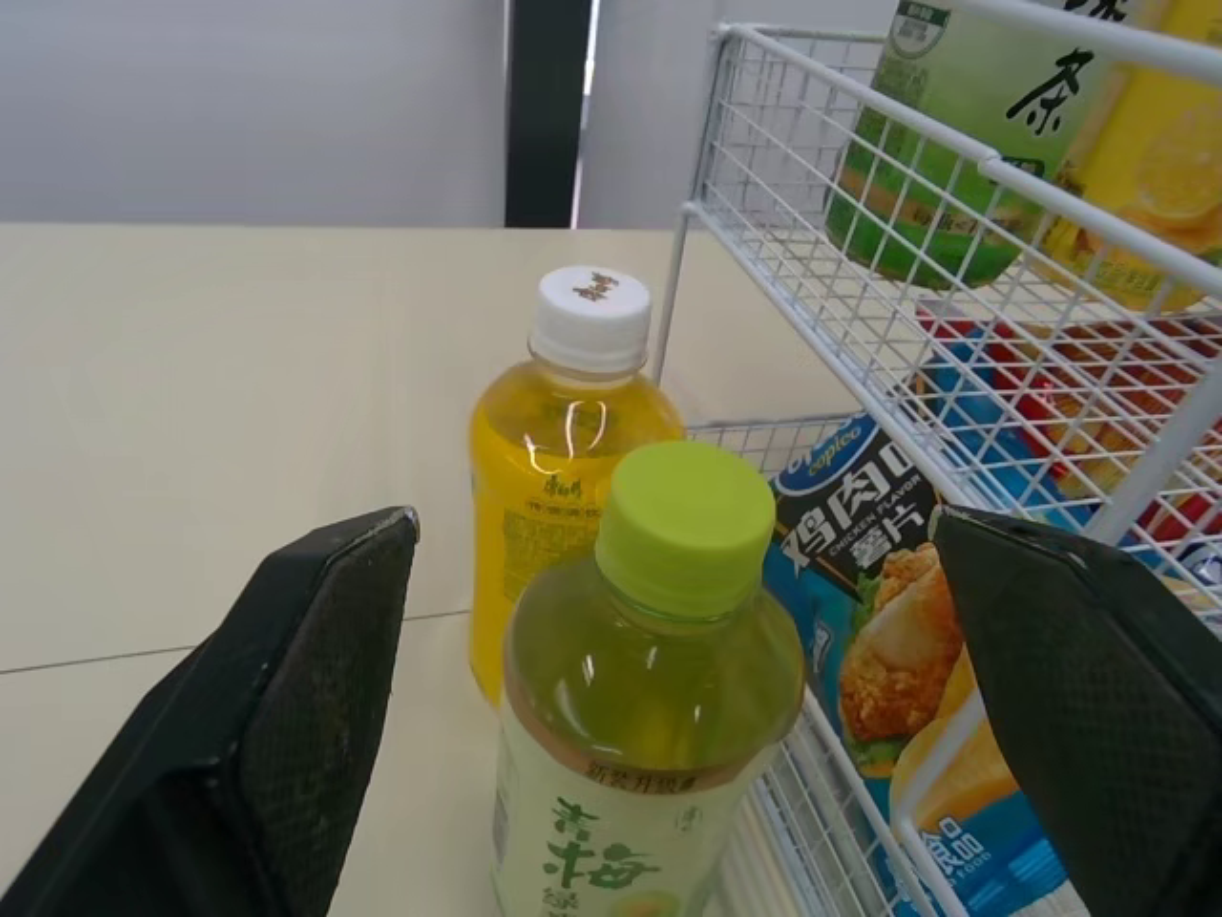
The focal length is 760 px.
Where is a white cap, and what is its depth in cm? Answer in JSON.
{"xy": [592, 319], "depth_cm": 18.1}
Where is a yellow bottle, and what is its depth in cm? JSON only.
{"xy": [558, 421], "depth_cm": 19.6}
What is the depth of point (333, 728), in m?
0.072
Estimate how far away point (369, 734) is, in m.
0.082
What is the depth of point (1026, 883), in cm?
19.4
